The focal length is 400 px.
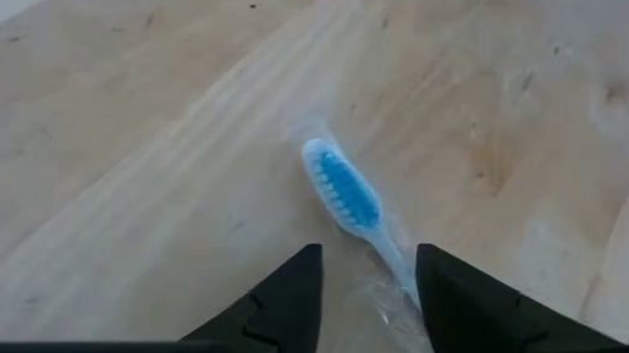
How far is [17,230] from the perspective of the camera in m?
0.091

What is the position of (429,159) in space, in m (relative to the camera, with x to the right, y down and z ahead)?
(0.036, -0.005, 0.124)

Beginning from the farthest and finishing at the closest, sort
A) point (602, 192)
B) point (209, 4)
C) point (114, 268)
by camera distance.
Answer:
point (602, 192)
point (209, 4)
point (114, 268)

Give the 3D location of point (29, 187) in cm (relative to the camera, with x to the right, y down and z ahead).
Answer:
(-6.6, 0.3, 9.4)

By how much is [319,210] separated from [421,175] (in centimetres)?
3.6

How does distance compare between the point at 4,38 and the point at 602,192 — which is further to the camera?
the point at 602,192

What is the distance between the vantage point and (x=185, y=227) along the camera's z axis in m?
0.100

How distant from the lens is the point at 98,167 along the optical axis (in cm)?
9.9

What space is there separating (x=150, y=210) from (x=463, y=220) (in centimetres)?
9.0

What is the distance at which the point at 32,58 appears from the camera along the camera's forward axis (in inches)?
4.03

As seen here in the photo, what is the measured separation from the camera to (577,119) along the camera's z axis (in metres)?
0.147

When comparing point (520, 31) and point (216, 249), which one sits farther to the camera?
point (520, 31)

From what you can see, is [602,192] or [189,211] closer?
[189,211]

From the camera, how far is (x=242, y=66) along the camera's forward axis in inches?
4.59

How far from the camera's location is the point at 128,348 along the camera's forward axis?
0.036 m

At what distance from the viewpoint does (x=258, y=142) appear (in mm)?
111

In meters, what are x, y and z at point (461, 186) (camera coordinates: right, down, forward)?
(0.047, 0.003, 0.124)

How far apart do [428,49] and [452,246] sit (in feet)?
0.223

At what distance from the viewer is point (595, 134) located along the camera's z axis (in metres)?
0.147

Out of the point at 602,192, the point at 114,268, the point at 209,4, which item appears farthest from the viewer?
the point at 602,192

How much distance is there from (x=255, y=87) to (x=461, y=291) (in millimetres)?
78

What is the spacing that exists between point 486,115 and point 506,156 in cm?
1.6

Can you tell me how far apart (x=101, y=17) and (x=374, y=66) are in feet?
0.262
